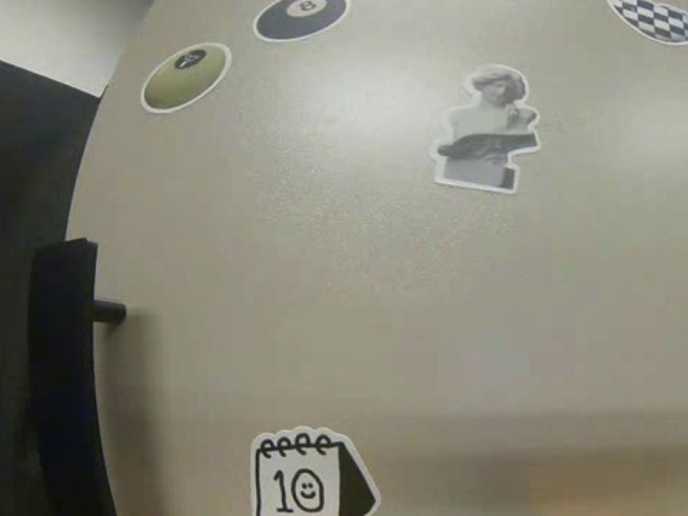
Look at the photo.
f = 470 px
What's the depth of the light grey door seen at x=495, y=369 in this frame? -> approximately 13.4 cm
distance from the spot at pixel x=587, y=126 to the light grey door seen at x=495, y=369? -> approximately 11.5 cm
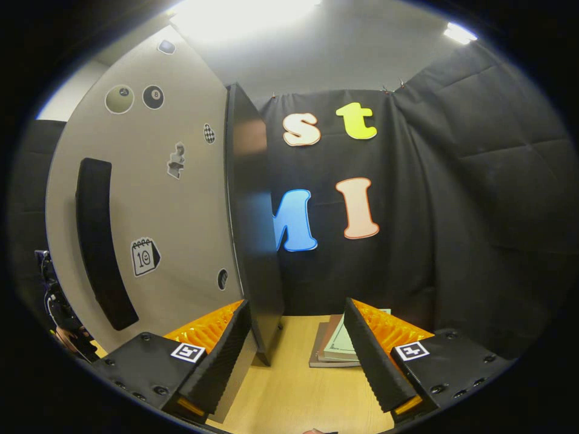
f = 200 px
What's the depth of the spot at pixel x=425, y=233 in this frame? -> approximately 65.1 cm
distance from the spot at pixel x=213, y=89 to the spot at pixel x=246, y=229? -> approximately 37.8 cm
